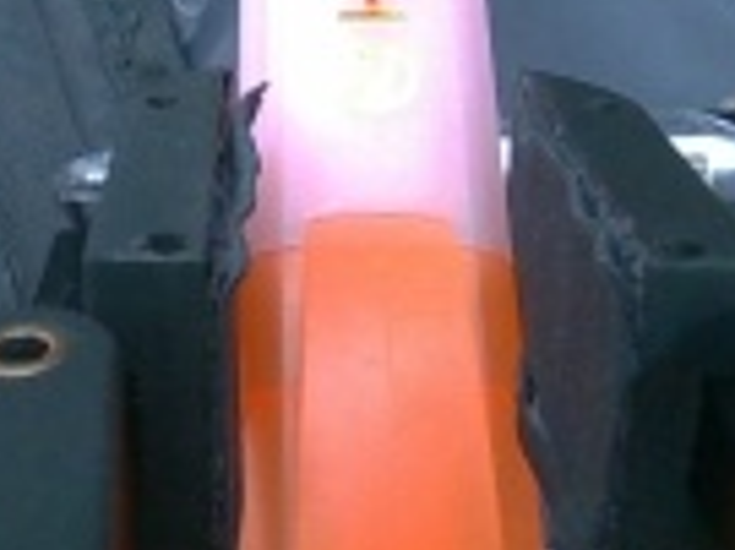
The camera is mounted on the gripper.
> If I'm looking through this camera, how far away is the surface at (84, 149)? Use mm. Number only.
168
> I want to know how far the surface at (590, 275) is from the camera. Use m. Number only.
0.08
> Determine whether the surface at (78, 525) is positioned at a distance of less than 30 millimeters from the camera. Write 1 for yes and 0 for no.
0
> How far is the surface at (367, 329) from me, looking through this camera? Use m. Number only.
0.10
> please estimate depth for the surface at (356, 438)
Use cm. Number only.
9
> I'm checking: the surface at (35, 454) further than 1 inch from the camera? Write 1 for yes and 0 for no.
1
